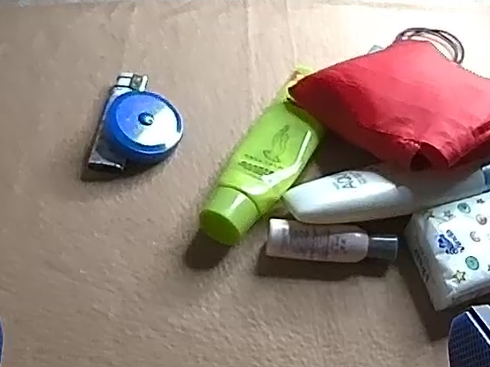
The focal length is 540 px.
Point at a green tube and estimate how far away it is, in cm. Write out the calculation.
Location: (269, 157)
Endpoints: (241, 141), (295, 181)
Apparent size = √((295 − 241)² + (181 − 141)²) = 67 px
True size ≈ 4.2 cm
Distance from the camera = focal length × true size / apparent size = 540 × 4.2 / 67 = 33.9 cm
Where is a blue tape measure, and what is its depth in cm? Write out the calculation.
Location: (142, 121)
Endpoints: (115, 98), (170, 152)
Apparent size = √((170 − 115)² + (152 − 98)²) = 77 px
True size ≈ 4.9 cm
Distance from the camera = focal length × true size / apparent size = 540 × 4.9 / 77 = 34.4 cm
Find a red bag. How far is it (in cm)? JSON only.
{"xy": [401, 102], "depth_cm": 30.3}
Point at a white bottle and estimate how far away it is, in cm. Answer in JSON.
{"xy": [377, 194], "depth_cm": 28.2}
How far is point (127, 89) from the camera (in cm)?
36.3
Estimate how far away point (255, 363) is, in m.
0.256
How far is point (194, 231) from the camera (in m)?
0.305
